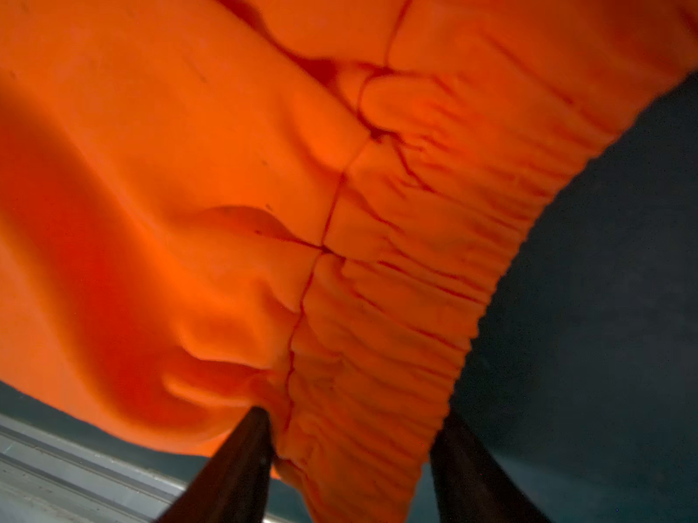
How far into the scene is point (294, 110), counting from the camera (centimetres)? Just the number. 6.7
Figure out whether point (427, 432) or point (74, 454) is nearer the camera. point (427, 432)
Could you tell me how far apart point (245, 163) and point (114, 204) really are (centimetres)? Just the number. 4.8
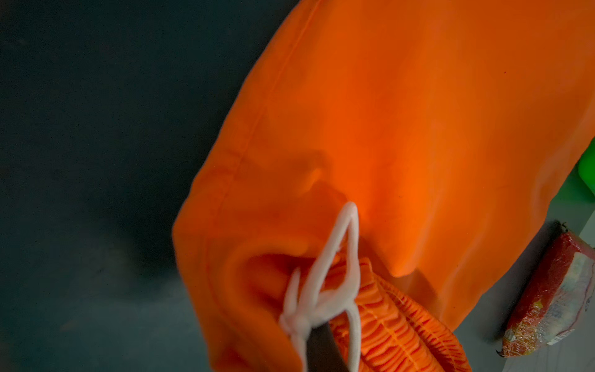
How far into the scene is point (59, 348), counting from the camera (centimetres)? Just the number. 8.1
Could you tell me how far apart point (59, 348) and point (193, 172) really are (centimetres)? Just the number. 8.3
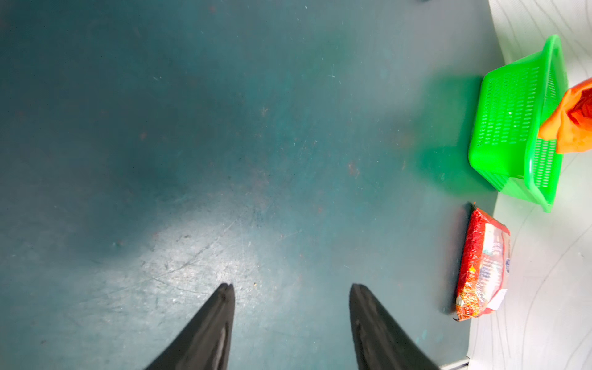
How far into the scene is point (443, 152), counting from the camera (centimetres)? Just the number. 35.1
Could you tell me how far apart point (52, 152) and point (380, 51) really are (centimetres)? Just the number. 29.1
